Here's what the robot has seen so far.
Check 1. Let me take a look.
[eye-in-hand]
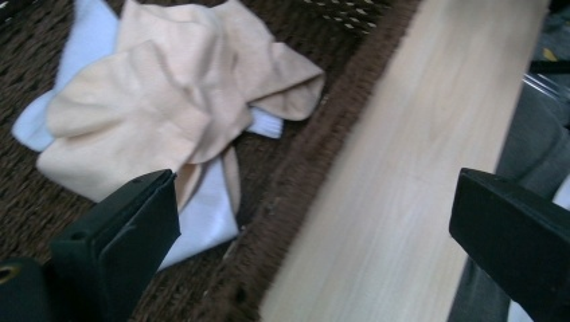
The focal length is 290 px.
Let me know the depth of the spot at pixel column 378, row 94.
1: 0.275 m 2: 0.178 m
1
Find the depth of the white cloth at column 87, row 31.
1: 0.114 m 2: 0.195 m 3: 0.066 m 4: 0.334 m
2
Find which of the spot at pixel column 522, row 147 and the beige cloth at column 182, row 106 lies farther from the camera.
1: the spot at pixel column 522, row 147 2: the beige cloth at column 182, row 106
1
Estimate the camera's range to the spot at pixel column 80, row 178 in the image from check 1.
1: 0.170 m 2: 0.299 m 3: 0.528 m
1
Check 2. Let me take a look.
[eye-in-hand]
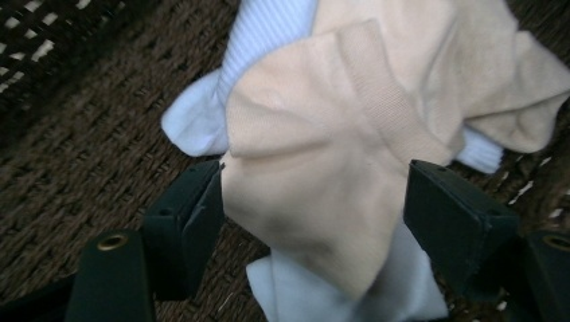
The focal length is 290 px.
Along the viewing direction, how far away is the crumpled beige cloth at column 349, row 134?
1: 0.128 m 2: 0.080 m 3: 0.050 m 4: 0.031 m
1
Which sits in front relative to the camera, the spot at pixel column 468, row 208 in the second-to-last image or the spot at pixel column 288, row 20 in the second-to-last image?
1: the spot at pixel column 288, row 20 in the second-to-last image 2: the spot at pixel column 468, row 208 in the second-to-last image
2
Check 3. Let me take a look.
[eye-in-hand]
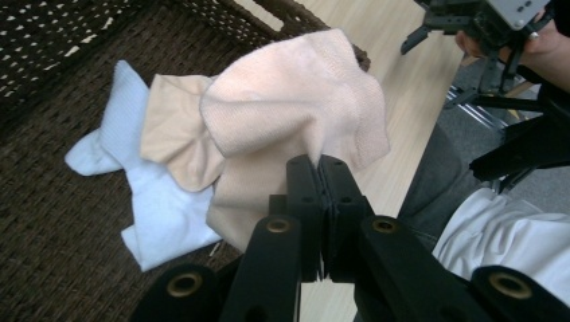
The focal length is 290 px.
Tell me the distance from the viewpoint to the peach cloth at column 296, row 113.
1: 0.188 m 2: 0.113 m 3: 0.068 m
2
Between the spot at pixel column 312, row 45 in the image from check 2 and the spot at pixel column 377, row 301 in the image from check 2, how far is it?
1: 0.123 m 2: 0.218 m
1
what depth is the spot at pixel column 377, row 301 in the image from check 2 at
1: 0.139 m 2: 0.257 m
1
